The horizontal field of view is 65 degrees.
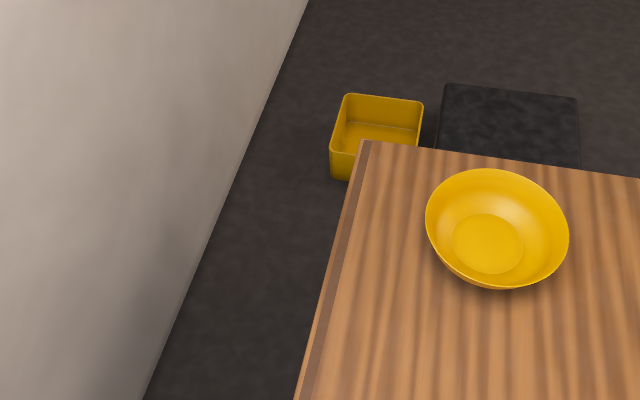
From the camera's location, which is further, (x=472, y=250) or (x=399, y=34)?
(x=399, y=34)

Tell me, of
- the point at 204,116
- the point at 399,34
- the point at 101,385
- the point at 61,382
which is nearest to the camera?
the point at 61,382

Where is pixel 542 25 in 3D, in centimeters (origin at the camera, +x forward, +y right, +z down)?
(229.5, 101.9, -79.9)

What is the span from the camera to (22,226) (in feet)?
2.91

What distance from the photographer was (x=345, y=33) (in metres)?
2.34

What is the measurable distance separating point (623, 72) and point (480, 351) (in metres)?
1.76

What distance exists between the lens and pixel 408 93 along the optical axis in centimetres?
209.4

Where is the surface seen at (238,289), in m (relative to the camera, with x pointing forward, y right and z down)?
(1.629, -0.265, 0.291)

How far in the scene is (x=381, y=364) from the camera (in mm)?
878

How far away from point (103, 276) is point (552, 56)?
6.521ft

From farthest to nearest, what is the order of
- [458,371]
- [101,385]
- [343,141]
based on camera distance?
[343,141], [101,385], [458,371]

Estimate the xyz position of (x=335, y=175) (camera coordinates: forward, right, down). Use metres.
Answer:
(1.836, 0.057, -0.090)

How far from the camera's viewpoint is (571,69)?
2122mm

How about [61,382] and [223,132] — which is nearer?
[61,382]

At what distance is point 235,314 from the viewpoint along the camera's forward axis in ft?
5.19

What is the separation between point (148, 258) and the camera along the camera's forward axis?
1.35 m

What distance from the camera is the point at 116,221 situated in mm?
1171

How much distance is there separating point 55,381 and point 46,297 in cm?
20.3

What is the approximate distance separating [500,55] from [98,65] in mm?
1749

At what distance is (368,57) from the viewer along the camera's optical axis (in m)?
2.23

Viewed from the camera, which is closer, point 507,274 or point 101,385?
point 507,274

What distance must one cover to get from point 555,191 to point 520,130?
0.74 meters

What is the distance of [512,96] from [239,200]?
1.07m
